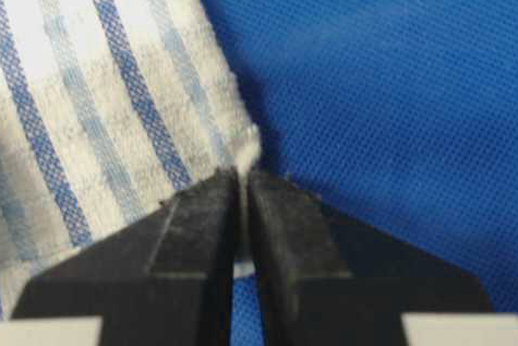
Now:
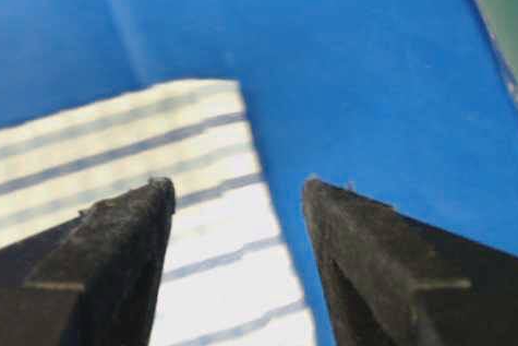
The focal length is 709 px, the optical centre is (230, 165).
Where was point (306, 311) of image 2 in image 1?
out of view
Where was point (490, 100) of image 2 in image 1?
out of view
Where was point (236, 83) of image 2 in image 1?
out of view
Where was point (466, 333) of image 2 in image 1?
on the gripper
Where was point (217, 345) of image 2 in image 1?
out of view
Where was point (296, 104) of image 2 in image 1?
out of view
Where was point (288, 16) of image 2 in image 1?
out of view
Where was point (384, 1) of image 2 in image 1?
out of view
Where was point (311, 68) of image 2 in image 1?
out of view
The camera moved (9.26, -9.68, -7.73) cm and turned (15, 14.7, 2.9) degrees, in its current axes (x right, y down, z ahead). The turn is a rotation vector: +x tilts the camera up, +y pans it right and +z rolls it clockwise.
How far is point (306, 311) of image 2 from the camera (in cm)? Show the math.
Match in image 1: out of view, so can't triangulate
Depth ≈ 28.8 cm
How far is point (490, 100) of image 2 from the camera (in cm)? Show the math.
Match in image 1: out of view, so can't triangulate
Depth ≈ 32.4 cm
